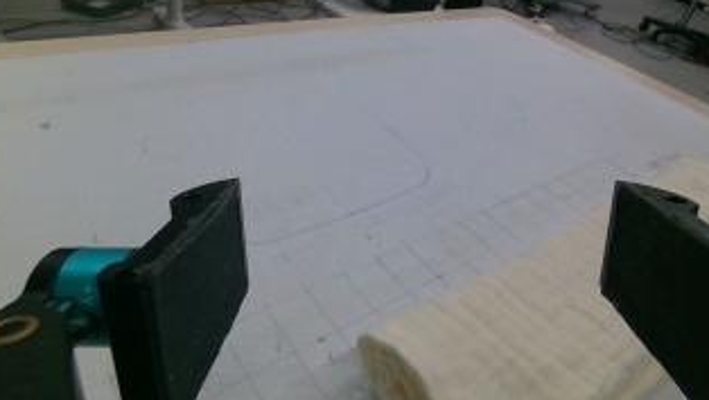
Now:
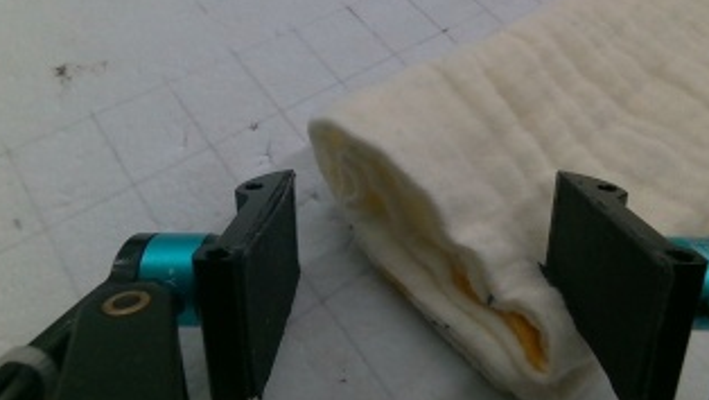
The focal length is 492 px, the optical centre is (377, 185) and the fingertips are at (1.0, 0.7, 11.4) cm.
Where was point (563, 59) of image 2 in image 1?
[510, 296]
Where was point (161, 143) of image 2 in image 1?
[263, 349]
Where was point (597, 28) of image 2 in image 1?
[531, 279]
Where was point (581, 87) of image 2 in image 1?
[523, 310]
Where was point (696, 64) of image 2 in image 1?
[593, 303]
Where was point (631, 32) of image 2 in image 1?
[552, 282]
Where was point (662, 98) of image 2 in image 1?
[574, 320]
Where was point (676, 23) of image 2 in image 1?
[580, 278]
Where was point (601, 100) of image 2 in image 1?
[537, 318]
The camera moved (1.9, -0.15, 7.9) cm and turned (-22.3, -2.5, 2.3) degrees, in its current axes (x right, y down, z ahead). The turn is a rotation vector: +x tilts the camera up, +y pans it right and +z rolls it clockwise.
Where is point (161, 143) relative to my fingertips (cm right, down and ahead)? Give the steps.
Same point in image 1: (263, 349)
Lens distortion: small
With the camera's turn undone = (263, 349) rotated by (22.3, 2.5, -2.3) degrees = (293, 155)
Shift in x = 293 − 161 = 132 px
Pixels from centre = 293 − 377 = -84 px
Depth = (focal length × move right − pixels from centre × move ahead) / shift = (492 × 1.9 − (-84) × 7.9) / 132 = (934.8 − (-663.6)) / 132 = 1598.4 / 132 = 12.1 cm
Right of the camera = (x − centre x) × depth / focal length = (161 − 377) × 12.1 / 492 = -5.3 cm
Down from the camera = (y − centre y) × depth / focal length = (143 − 185) × 12.1 / 492 = -1.0 cm
From the fingertips = (right, down, depth) − fingertips = (-5.3, -1.0, 12.1) − (1.0, 0.7, 11.4) = (-6.3, -1.7, 0.7) cm
Between the fingers? no
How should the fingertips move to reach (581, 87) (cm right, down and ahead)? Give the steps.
Same point in image 1: (523, 310)
Lens distortion: small
With the camera's turn undone = (523, 310) rotated by (22.3, 2.5, -2.3) degrees = (545, 109)
Shift in x = 545 − 581 = -36 px
Pixels from centre = 545 − 377 = 168 px
Depth = (focal length × move right − pixels from centre × move ahead) / shift = (492 × 1.9 − 168 × 7.9) / (-36) = (934.8 − 1327.2) / (-36) = -392.4 / (-36) = 10.9 cm
Right of the camera = (x − centre x) × depth / focal length = (581 − 377) × 10.9 / 492 = 4.5 cm
Down from the camera = (y − centre y) × depth / focal length = (87 − 185) × 10.9 / 492 = -2.2 cm
From the fingertips = (right, down, depth) − fingertips = (4.5, -2.2, 10.9) − (1.0, 0.7, 11.4) = (3.5, -2.9, -0.5) cm
Between the fingers? no
